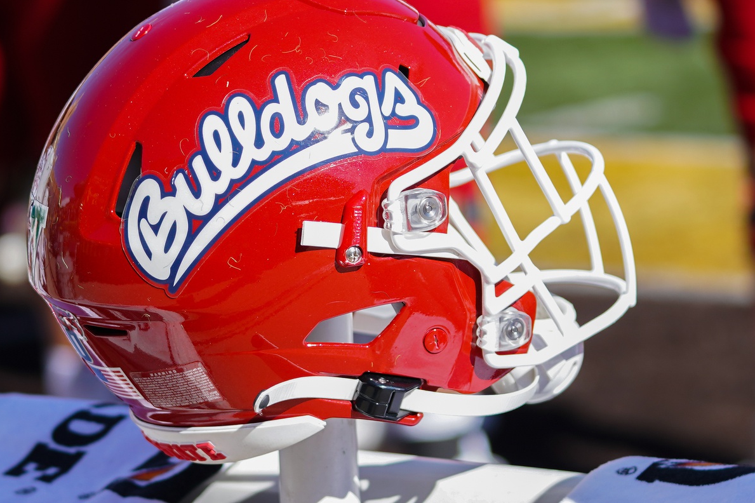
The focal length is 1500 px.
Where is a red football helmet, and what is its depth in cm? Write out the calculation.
Location: (302, 221)
Endpoints: (37, 181), (632, 268)
Size in the image = sqrt((632 - 37)^2 + (268 - 181)^2) = 601 px
Real size ≈ 35.4 cm
Distance from the camera = focal length * real size / size in the image = 1500 * 35.4 / 601 = 88.4 cm
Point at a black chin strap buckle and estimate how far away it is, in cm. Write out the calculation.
Location: (383, 395)
Endpoints: (351, 401), (422, 383)
Size in the image = sqrt((422 - 351)^2 + (401 - 383)^2) = 73 px
Real size ≈ 4.4 cm
Distance from the camera = focal length * real size / size in the image = 1500 * 4.4 / 73 = 90.4 cm
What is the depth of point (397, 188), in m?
0.871
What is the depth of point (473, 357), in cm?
92.0
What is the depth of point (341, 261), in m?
0.867
